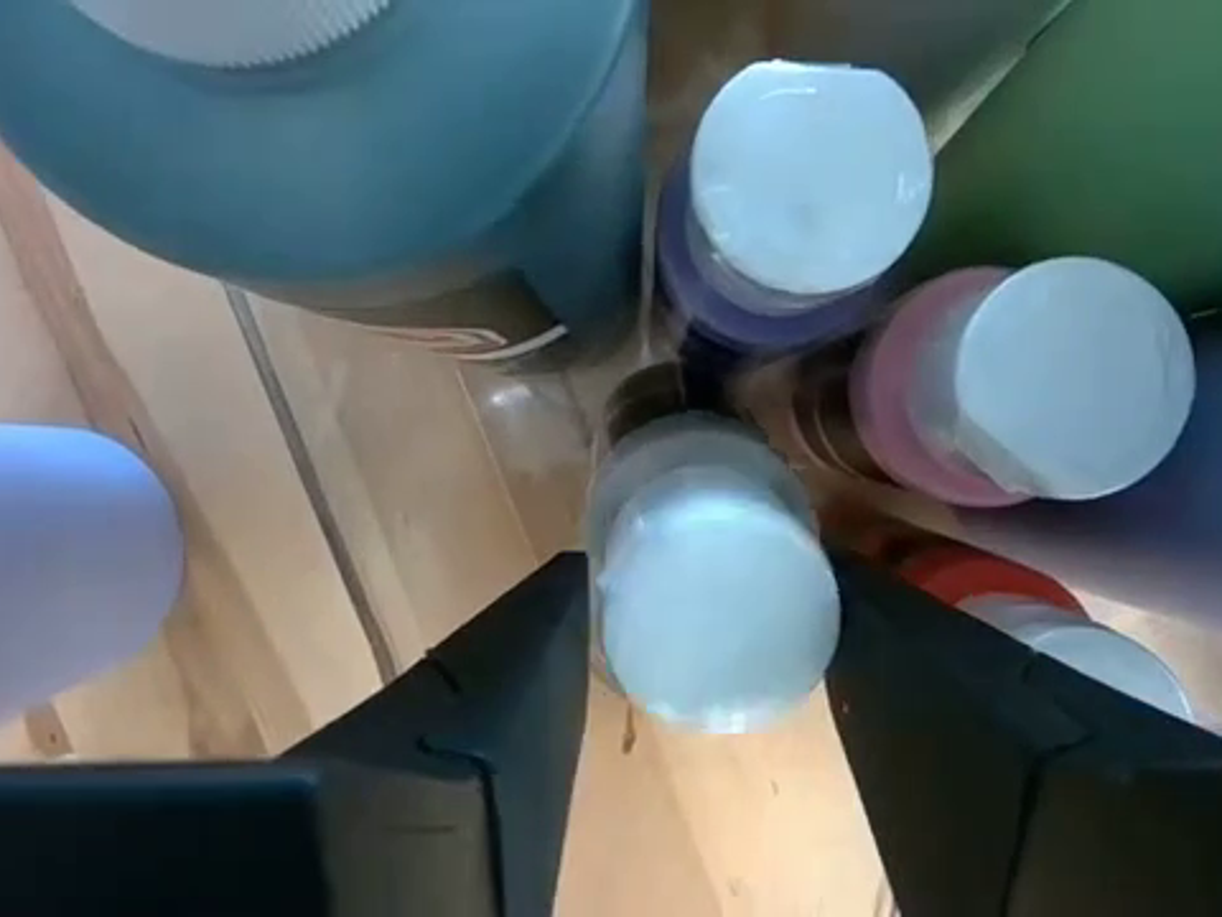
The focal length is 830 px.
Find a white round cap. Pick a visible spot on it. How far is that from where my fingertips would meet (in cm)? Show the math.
Where the fingertips would meet: pixel (722, 596), depth: about 10.9 cm
White round cap: pixel (1073, 370), depth: about 9.3 cm
Ahead = object depth - fingertip depth = 9.3 - 10.9 = -1.6 cm
Right of the fingertips: about 3.8 cm
Down from the fingertips: about -2.8 cm
Distance = sqrt(ahead^2 + right^2 + down^2) = sqrt((-1.6)^2 + 3.8^2 + (-2.8)^2) = 5.0 cm
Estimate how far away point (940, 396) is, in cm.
9.9
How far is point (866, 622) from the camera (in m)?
0.09
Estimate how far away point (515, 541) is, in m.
0.20
